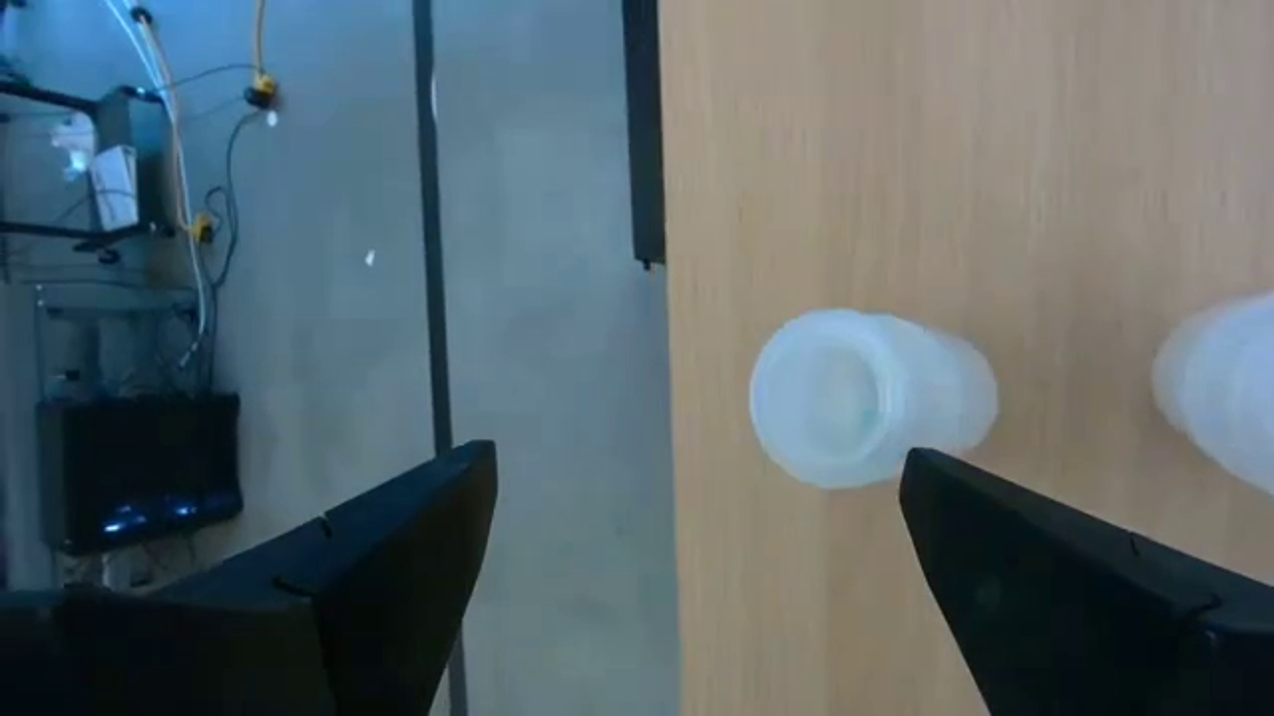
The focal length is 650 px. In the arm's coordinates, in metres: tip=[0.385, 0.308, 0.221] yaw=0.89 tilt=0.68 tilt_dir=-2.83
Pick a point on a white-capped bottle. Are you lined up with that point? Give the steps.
White-capped bottle: at (870, 400)
Going straight down, the gripper lands at: (749, 462)
Error right in the picture: about 0.024 m
Error up in the picture: about 0.013 m
Picture right, in the arm's axes = (cos(yaw), sin(yaw)) = (cos(0.89), sin(0.89)) = (0.629, 0.777)
Picture up, in the arm's axes = (-sin(yaw), cos(yaw)) = (-0.777, 0.629)
Move = error right * picture right + error up * picture up = 0.024 * (0.629, 0.777) + 0.013 * (-0.777, 0.629) = (0.005, 0.027) m
New position = tip + move = (0.385, 0.308) + (0.005, 0.027) = (0.390, 0.335) m
Length of the move = sqrt(0.005^2 + 0.027^2) = 0.027 m
Lined up (within 0.02 m)? 0.027 >= 0.02, so no
